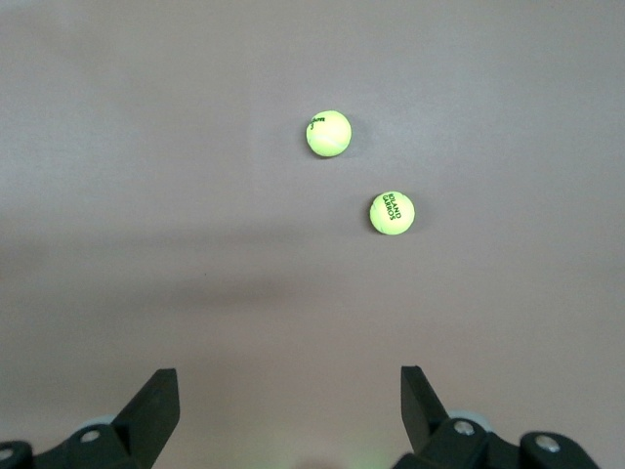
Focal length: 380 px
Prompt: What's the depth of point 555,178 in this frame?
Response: roughly 24.0 inches

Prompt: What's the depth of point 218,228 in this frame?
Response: roughly 24.8 inches

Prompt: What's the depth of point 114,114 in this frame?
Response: roughly 23.8 inches

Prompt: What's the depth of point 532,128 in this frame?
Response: roughly 23.6 inches

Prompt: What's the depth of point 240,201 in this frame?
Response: roughly 24.5 inches

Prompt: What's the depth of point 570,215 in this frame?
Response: roughly 24.4 inches

